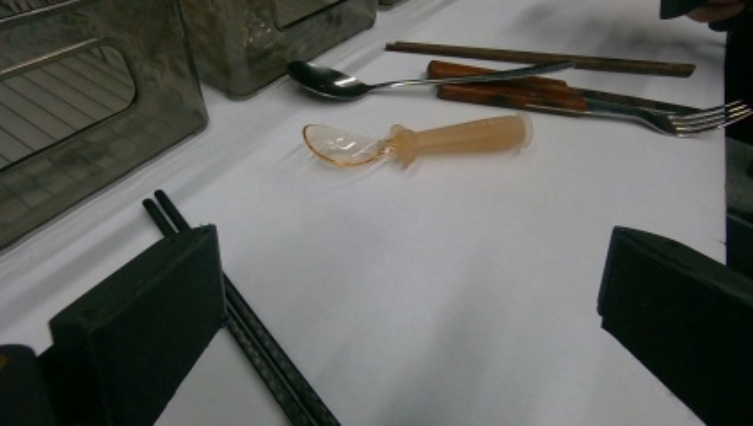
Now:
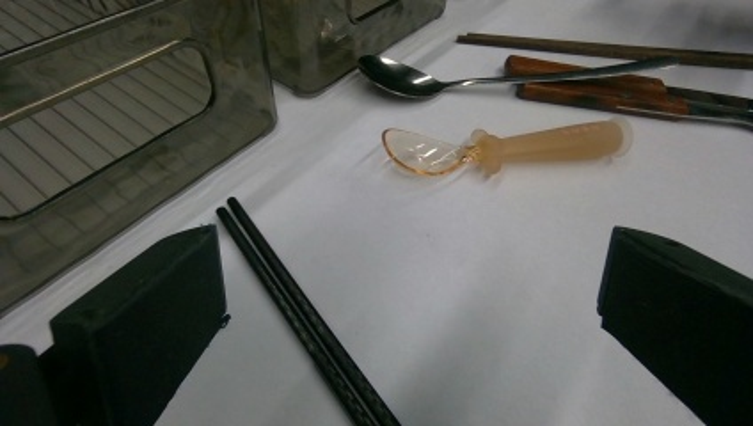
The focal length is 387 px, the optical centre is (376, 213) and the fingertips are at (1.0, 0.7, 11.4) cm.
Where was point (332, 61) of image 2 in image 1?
[264, 66]
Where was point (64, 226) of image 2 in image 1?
out of view
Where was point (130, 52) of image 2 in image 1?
[44, 48]
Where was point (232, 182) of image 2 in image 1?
[161, 177]
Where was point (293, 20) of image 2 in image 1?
[219, 26]
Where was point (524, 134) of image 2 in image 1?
[436, 128]
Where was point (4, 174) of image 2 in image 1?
out of view
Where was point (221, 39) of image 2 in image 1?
[143, 40]
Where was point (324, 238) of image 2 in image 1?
[248, 225]
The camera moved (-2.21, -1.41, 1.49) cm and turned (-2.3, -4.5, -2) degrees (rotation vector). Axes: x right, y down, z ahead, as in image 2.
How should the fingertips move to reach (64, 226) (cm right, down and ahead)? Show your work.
Match in image 1: out of view, so can't triangulate
Estimated depth ~ 13.5 cm
Right of the camera = (x - centre x) * depth / focal length = (64 - 376) * 13.5 / 387 = -10.9 cm
Down from the camera = (y - centre y) * depth / focal length = (226 - 213) * 13.5 / 387 = 0.5 cm
Offset = (right, down, depth) - fingertips = (-10.9, 0.5, 13.5) - (1.0, 0.7, 11.4) = (-11.9, -0.2, 2.1) cm
Between the fingers? no
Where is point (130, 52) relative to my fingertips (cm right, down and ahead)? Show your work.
Match in image 1: (44, 48)
Lens distortion: small
With the camera's turn undone = (44, 48) rotated by (2.3, 4.5, 2) degrees = (94, 29)
Shift in x = 94 - 130 = -36 px
Pixels from centre = 94 - 376 = -282 px
Depth = (focal length * move right - pixels from centre * move ahead) / shift = (387 * (-2.21) - (-282) * 1.49) / (-36) = (-855.27 - (-420.18)) / (-36) = -435.09 / (-36) = 12.1 cm
Right of the camera = (x - centre x) * depth / focal length = (130 - 376) * 12.1 / 387 = -7.7 cm
Down from the camera = (y - centre y) * depth / focal length = (52 - 213) * 12.1 / 387 = -5.0 cm
Offset = (right, down, depth) - fingertips = (-7.7, -5.0, 12.1) - (1.0, 0.7, 11.4) = (-8.7, -5.7, 0.7) cm
Between the fingers? no
